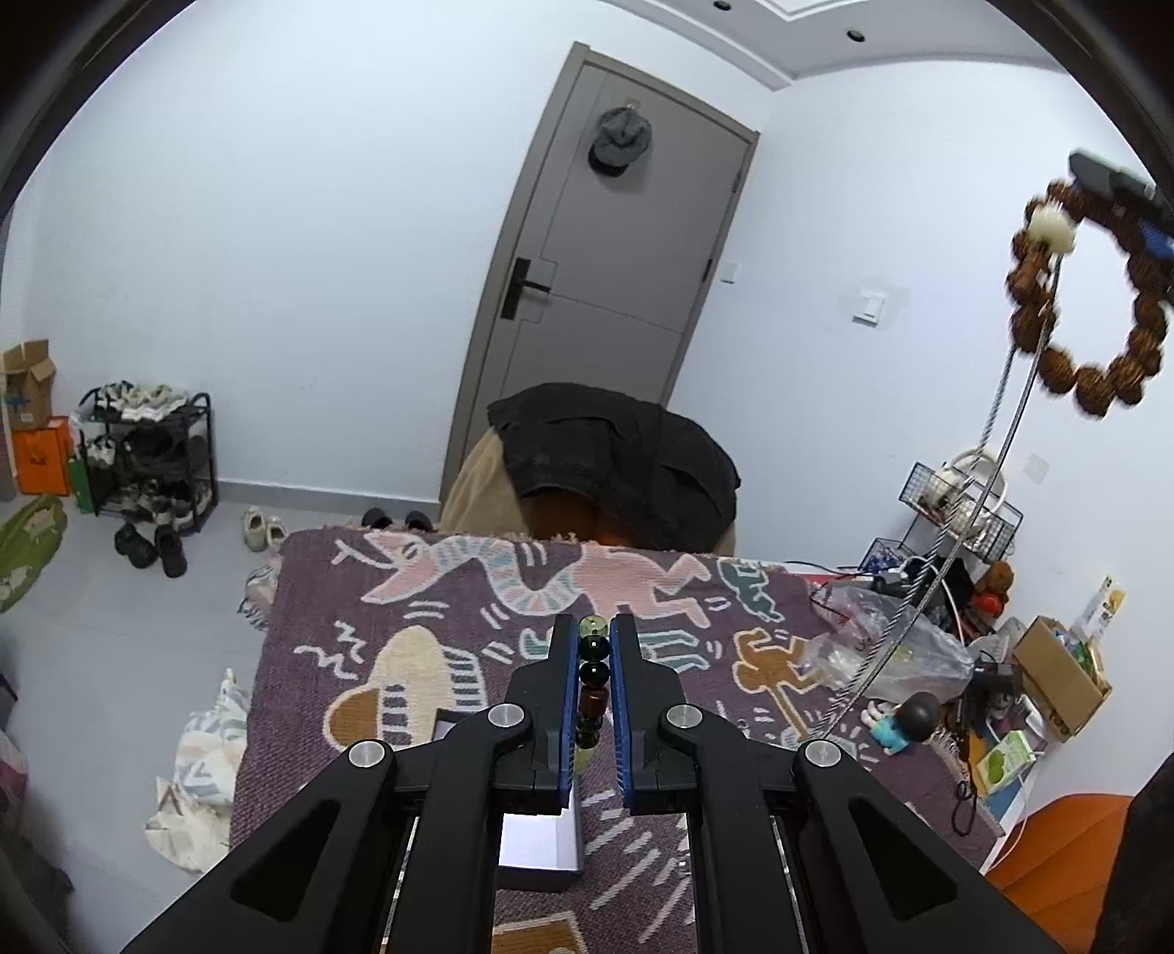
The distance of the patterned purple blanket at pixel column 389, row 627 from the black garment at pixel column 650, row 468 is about 533 mm.
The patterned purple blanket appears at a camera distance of 404 mm.
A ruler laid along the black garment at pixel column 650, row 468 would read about 487 mm.
